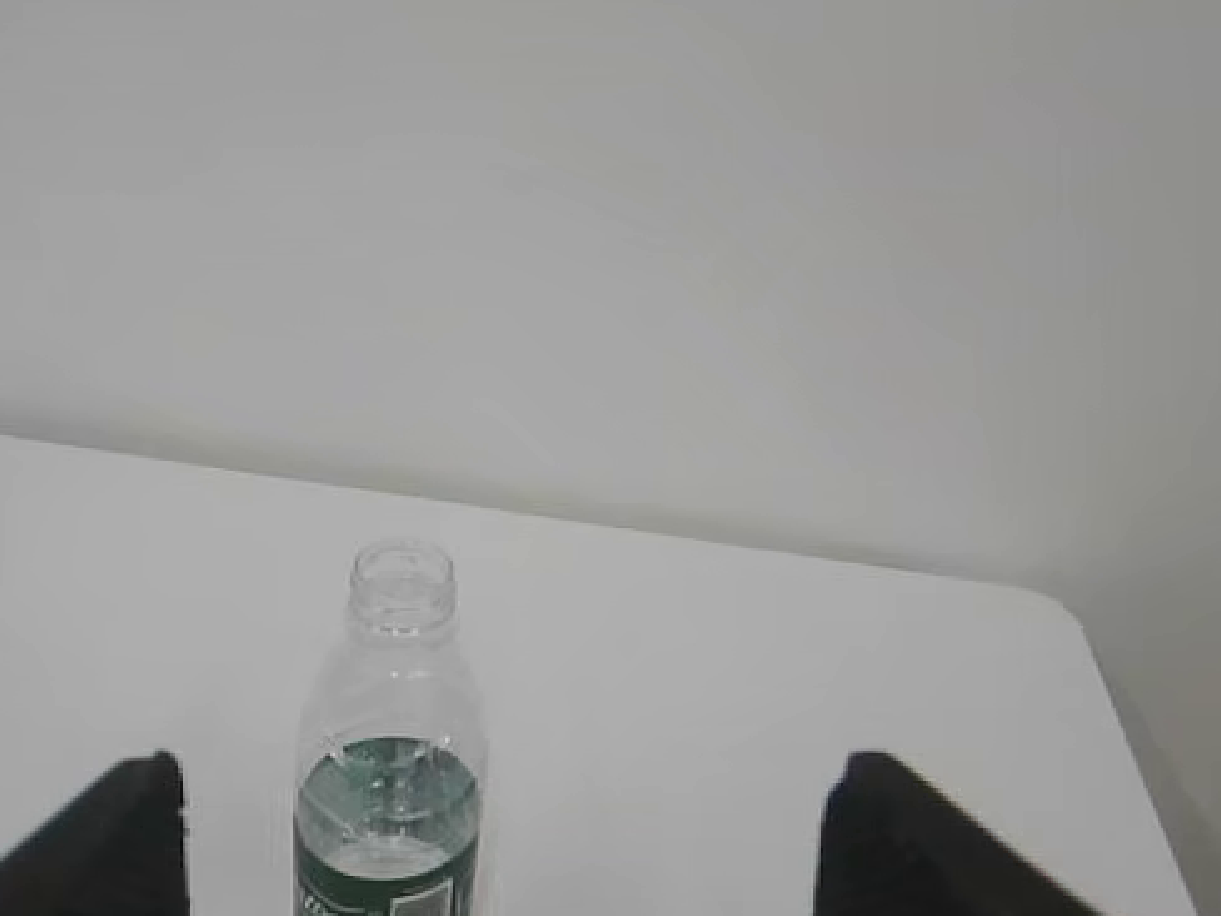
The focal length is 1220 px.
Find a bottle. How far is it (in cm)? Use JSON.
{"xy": [394, 737], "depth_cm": 35.6}
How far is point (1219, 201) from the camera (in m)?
0.56
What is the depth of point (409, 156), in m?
0.60
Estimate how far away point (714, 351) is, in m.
0.64
